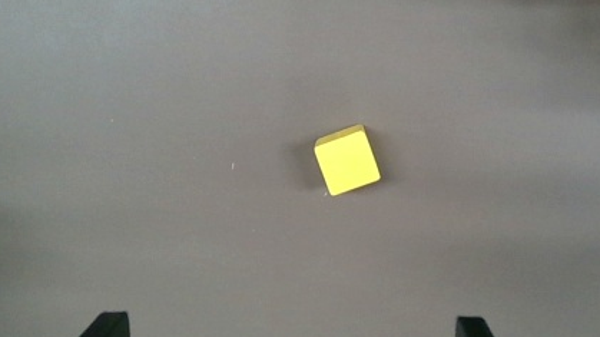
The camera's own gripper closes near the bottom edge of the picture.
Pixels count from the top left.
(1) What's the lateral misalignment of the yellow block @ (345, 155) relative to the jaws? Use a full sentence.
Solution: The arm's lateral step to align the jaws with the yellow block @ (345, 155) is 1.0 in right.
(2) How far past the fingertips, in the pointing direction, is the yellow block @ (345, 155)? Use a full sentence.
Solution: The gripper's remaining advance to be level with the yellow block @ (345, 155) is 13.7 in.
